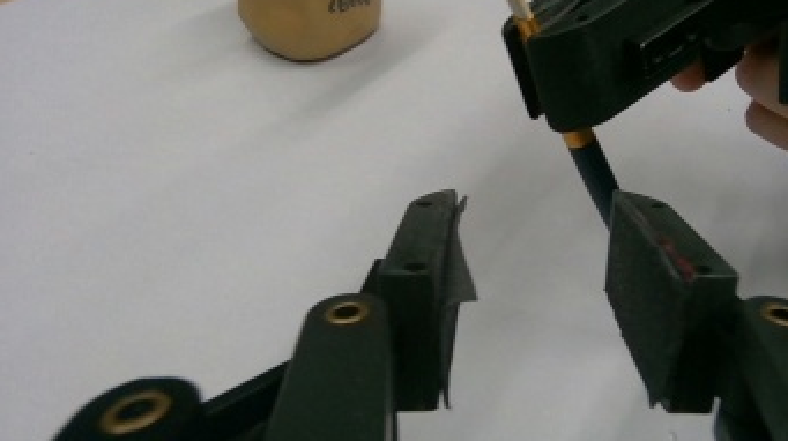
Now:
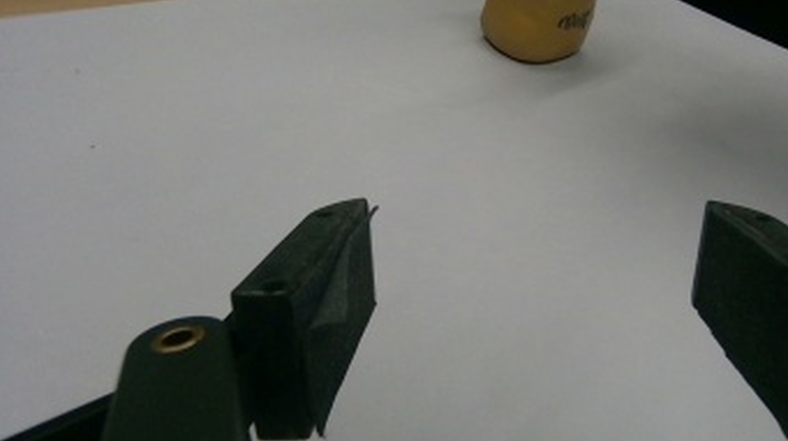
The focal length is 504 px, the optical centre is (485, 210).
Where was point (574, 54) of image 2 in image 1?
[370, 35]
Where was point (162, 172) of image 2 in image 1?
out of view
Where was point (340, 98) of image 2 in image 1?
[41, 181]
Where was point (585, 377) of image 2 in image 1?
out of view
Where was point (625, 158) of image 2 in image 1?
[433, 168]
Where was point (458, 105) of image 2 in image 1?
[215, 147]
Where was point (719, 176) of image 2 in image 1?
[550, 161]
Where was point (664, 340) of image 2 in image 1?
[475, 433]
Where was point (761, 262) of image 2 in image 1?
on the gripper
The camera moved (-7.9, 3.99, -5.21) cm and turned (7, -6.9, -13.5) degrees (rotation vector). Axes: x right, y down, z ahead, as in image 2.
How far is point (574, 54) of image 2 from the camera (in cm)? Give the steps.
Same point in image 1: (370, 35)
Lens distortion: small
Without the rotation = (370, 35) rotated by (-7, 6.9, 13.5) degrees = (469, 89)
Disparity in x = 469 − 574 = -105 px
Pixels from centre = 469 − 485 = -16 px
Depth = (focal length × move right − pixels from centre × move ahead) ÷ disparity = (504 × (-7.9) − (-16) × (-5.21)) ÷ (-105) = (-3981.6 − 83.36) ÷ (-105) = -4064.96 ÷ (-105) = 38.7 cm
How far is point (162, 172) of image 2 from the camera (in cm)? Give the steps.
Same point in image 1: out of view, so can't triangulate
Estimated depth ≈ 23.1 cm
